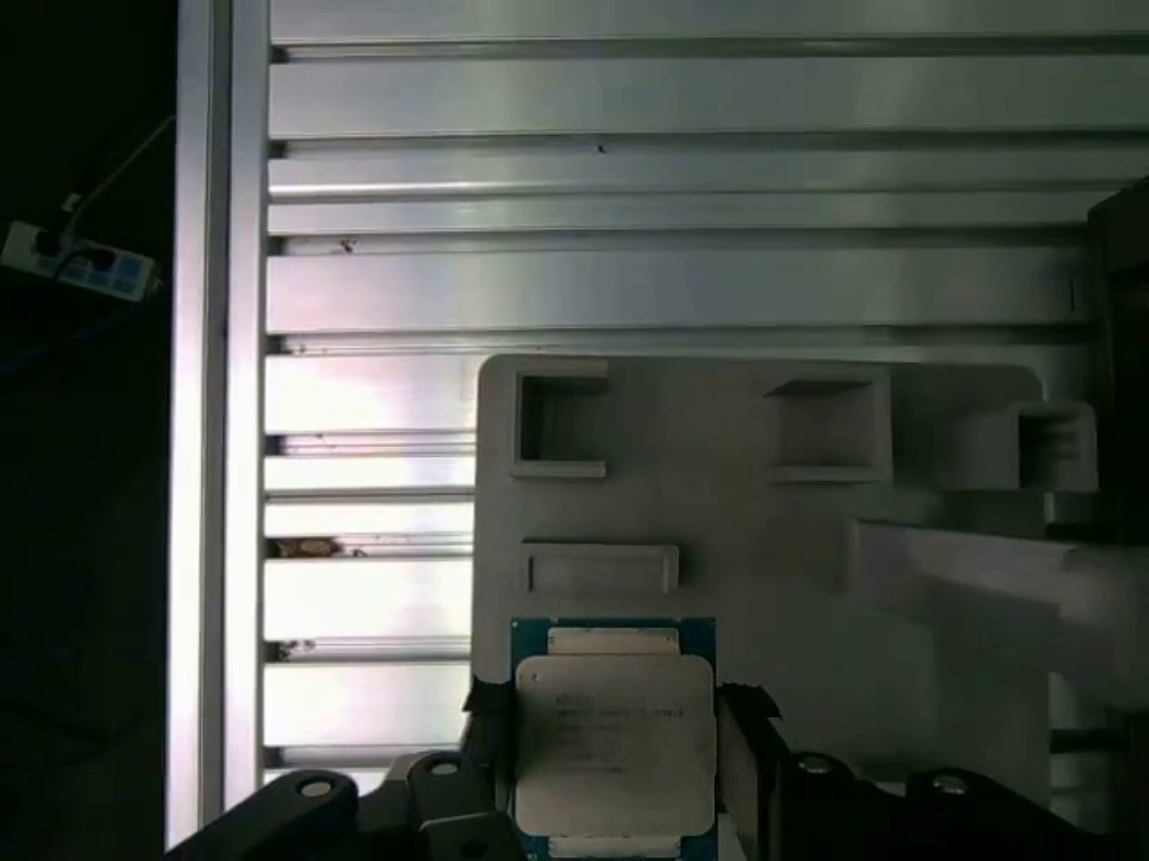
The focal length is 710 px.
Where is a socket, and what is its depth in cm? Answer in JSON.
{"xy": [130, 278], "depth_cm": 109.3}
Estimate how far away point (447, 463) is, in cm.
27.6
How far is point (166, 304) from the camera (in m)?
1.094
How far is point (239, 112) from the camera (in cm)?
28.4
